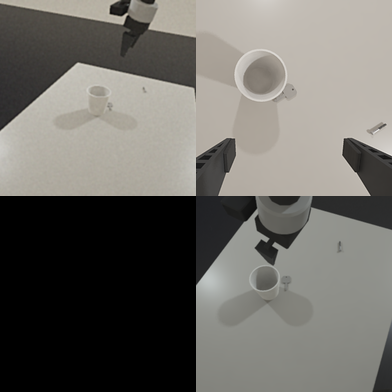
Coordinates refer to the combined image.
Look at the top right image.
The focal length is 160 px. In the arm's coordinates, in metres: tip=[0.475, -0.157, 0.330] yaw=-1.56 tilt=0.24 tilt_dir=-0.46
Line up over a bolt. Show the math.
Bolt: at (378, 129)
Going straight down, the gripper lands at: (266, 113)
Offset right in the picture ≈ 0.244 m
Offset up in the picture ≈ -0.037 m
Picture right, in the arm's axes = (cos(yaw), sin(yaw)) = (cos(-1.56), sin(-1.56)) = (0.011, -1.000)
Picture up, in the arm's axes = (-sin(yaw), cos(yaw)) = (1.000, 0.011)
Move = offset right × picture right + offset up × picture up = 0.244 × (0.011, -1.000) + (-0.037) × (1.000, 0.011) = (-0.034, -0.244) m
Goal = tip + move = (0.475, -0.157) + (-0.034, -0.244) = (0.441, -0.401) m
Length of the move = √((-0.034)² + (-0.244)²) = 0.246 m
Lined up before moving (within 0.02 m)? 0.246 ≥ 0.02, so no
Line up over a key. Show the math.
Key: at (287, 92)
Going straight down, the gripper lands at: (266, 113)
Offset right in the picture ≈ 0.043 m
Offset up in the picture ≈ 0.043 m
Picture right, in the arm's axes = (cos(yaw), sin(yaw)) = (cos(-1.56), sin(-1.56)) = (0.011, -1.000)
Picture up, in the arm's axes = (-sin(yaw), cos(yaw)) = (1.000, 0.011)
Move = offset right × picture right + offset up × picture up = 0.043 × (0.011, -1.000) + 0.043 × (1.000, 0.011) = (0.043, -0.043) m
Goal = tip + move = (0.475, -0.157) + (0.043, -0.043) = (0.518, -0.200) m
Length of the move = √(0.043² + (-0.043)²) = 0.061 m
Lined up before moving (within 0.02 m)? 0.061 ≥ 0.02, so no
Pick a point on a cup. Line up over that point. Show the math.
Cup: at (261, 75)
Going straight down, the gripper lands at: (266, 113)
Offset right in the picture ≈ -0.011 m
Offset up in the picture ≈ 0.078 m
Picture right, in the arm's axes = (cos(yaw), sin(yaw)) = (cos(-1.56), sin(-1.56)) = (0.011, -1.000)
Picture up, in the arm's axes = (-sin(yaw), cos(yaw)) = (1.000, 0.011)
Move = offset right × picture right + offset up × picture up = -0.011 × (0.011, -1.000) + 0.078 × (1.000, 0.011) = (0.078, 0.012) m
Goal = tip + move = (0.475, -0.157) + (0.078, 0.012) = (0.553, -0.145) m
Length of the move = √(0.078² + 0.012²) = 0.079 m
Lined up before moving (within 0.02 m)? 0.079 ≥ 0.02, so no
